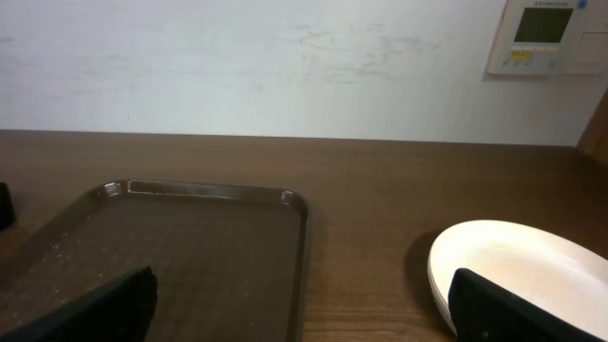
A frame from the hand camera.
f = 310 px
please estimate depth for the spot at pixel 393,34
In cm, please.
Around 54.7cm
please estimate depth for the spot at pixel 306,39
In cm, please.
Around 55.3cm
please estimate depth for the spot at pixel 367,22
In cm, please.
Around 53.8cm
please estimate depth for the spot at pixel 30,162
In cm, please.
Around 51.1cm
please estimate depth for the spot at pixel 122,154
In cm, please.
Around 54.8cm
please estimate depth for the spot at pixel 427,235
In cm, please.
Around 37.9cm
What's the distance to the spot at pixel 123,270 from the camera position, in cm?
Around 31.4cm
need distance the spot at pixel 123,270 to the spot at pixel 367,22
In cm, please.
Around 52.0cm
